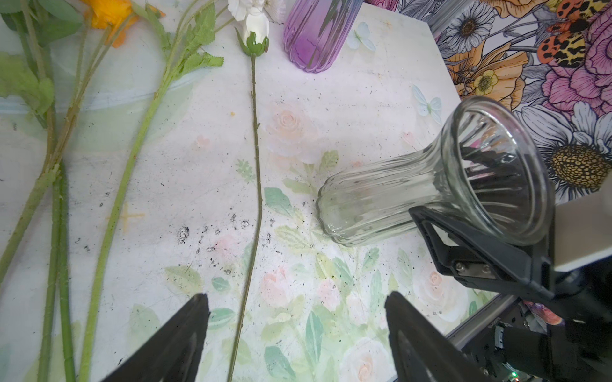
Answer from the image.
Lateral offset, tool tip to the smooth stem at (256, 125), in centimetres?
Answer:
The sideways correction needed to align the end effector with the smooth stem at (256, 125) is 5.9 centimetres left.
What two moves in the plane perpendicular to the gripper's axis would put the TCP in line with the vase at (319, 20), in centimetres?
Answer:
To center the vase at (319, 20) on the tool axis, the gripper moves 3.8 centimetres right and 15.0 centimetres up.
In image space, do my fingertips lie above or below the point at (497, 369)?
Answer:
In the 2D image, the fingertips are above the point at (497, 369).
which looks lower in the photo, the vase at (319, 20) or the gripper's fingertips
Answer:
The gripper's fingertips are lower in the photo.
